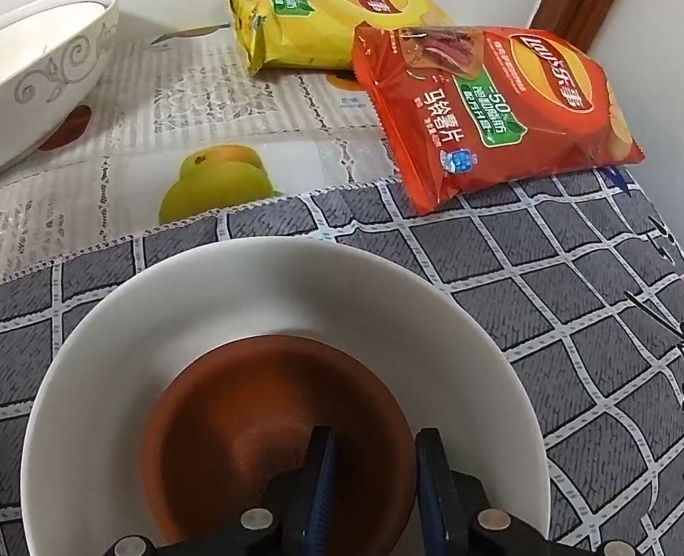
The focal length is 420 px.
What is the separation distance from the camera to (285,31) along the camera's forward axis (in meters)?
0.229

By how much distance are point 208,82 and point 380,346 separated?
229 millimetres

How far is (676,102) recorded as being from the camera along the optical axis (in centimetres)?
29.5

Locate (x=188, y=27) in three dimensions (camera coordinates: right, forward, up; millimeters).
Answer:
(-139, 307, 228)

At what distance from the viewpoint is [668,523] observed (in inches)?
4.79

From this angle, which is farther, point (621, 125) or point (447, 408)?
point (621, 125)

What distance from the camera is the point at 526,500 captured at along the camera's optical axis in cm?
8.2

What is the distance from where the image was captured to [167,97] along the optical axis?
0.782 ft

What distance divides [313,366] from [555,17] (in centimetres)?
49.2

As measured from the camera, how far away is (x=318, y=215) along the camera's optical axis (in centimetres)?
18.6

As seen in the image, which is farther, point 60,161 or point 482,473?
point 60,161

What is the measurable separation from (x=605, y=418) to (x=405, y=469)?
0.104 m

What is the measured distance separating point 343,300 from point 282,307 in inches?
0.68

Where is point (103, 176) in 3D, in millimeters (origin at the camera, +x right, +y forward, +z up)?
(-121, 184, 55)

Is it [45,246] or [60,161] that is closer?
[45,246]

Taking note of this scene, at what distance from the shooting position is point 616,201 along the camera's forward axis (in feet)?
0.811

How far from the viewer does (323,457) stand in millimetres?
95

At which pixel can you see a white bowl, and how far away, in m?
[434,306], 0.106 m
